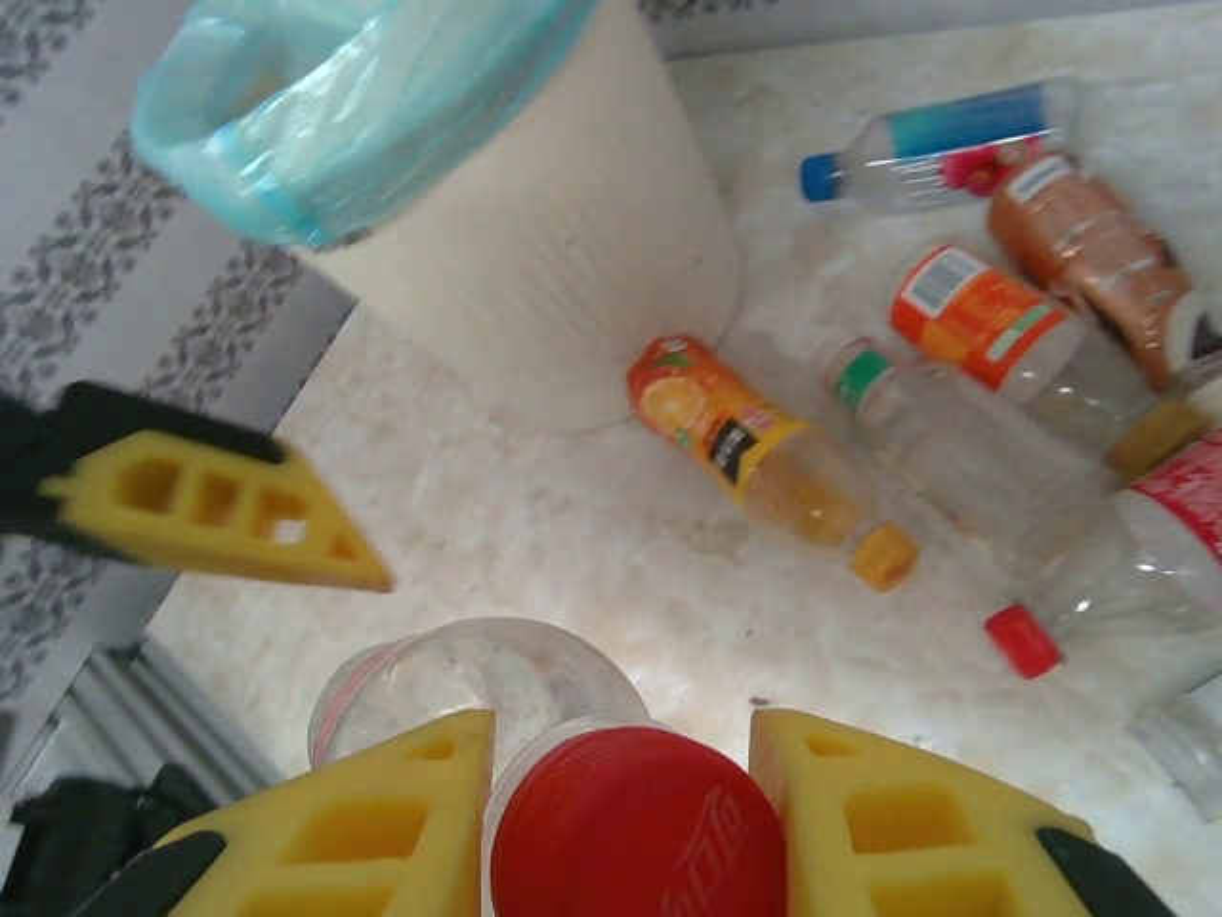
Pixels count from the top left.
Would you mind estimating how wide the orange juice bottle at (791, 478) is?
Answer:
~0.056 metres.
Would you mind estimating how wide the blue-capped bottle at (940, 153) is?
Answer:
~0.062 metres.
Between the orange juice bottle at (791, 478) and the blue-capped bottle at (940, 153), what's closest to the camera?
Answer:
The orange juice bottle.
